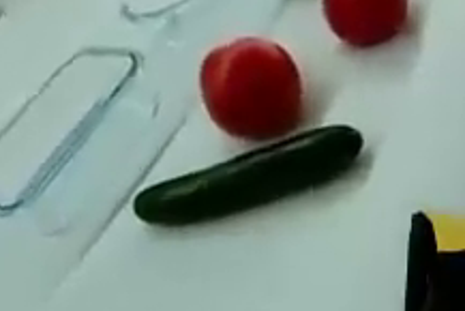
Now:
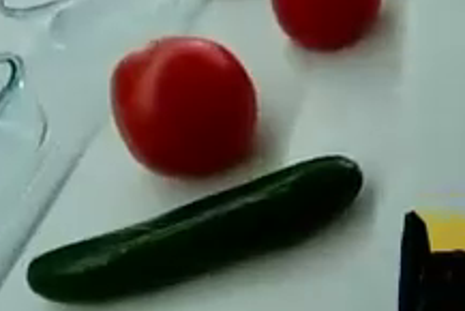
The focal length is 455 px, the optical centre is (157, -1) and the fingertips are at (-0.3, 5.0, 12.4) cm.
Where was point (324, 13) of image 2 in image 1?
[359, 19]
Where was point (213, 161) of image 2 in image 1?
[269, 127]
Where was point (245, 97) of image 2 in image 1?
[293, 82]
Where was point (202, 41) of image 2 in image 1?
[264, 41]
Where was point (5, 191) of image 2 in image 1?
[124, 152]
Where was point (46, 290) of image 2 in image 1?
[147, 216]
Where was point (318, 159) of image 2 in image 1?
[333, 126]
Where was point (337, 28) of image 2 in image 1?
[369, 31]
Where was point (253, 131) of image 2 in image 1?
[300, 107]
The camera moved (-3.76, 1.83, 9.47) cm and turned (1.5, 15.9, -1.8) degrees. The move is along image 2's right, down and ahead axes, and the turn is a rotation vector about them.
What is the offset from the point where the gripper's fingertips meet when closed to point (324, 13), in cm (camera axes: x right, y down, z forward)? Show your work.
In image 1: (359, 19)
Lens distortion: too large to triangulate
Depth by eye ≈ 23.7 cm
Right of the camera ≈ 9.2 cm
Down from the camera ≈ 0.8 cm
Offset = (right, down, depth) - fingertips = (9.2, 0.8, 23.7) - (-0.3, 5.0, 12.4) = (9.5, -4.2, 11.3) cm
Between the fingers? no
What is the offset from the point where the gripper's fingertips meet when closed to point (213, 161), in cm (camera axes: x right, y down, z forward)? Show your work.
In image 1: (269, 127)
Lens distortion: small
Without the rotation = (269, 127) rotated by (-1.5, -15.9, 1.8) degrees = (137, 138)
Disparity in x = 137 - 213 = -76 px
Pixels from centre = 137 - 157 = -20 px
Depth = (focal length · move right - pixels from centre · move ahead) / disparity = (455 · (-3.76) - (-20) · 9.47) / (-76) = (-1710.8 - (-189.4)) / (-76) = -1521.4 / (-76) = 20.0 cm
Right of the camera ≈ 2.6 cm
Down from the camera ≈ 7.5 cm
Offset = (right, down, depth) - fingertips = (2.6, 7.5, 20.0) - (-0.3, 5.0, 12.4) = (2.9, 2.5, 7.6) cm
Between the fingers? no
